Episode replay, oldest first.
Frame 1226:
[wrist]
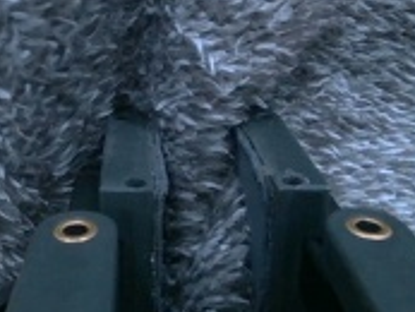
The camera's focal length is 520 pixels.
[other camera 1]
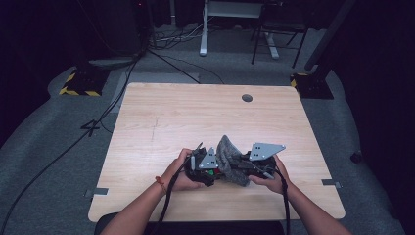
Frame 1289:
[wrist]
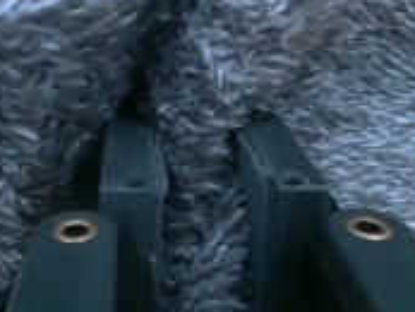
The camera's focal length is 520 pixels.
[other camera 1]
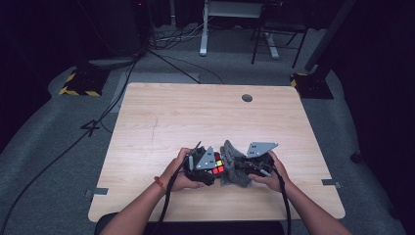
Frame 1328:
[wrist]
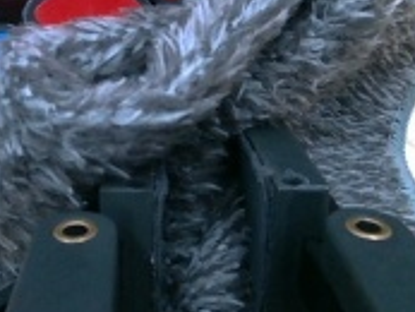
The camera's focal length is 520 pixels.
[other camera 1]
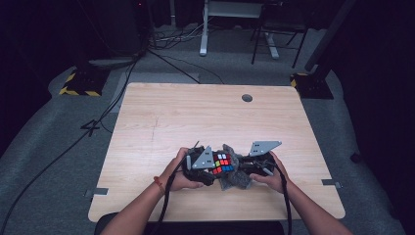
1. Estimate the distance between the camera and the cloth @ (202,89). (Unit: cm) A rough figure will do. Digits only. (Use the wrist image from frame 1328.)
8
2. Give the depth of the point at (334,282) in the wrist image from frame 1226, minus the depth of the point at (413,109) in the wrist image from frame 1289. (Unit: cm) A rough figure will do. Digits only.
-4
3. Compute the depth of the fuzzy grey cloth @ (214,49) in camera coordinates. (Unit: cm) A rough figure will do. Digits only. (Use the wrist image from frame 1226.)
8
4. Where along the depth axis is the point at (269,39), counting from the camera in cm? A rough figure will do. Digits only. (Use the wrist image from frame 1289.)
9
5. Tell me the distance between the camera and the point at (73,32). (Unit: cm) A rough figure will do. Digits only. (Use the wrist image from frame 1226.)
8
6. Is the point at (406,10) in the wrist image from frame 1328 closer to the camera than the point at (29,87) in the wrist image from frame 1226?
no
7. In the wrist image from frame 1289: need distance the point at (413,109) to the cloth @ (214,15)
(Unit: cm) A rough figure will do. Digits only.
5
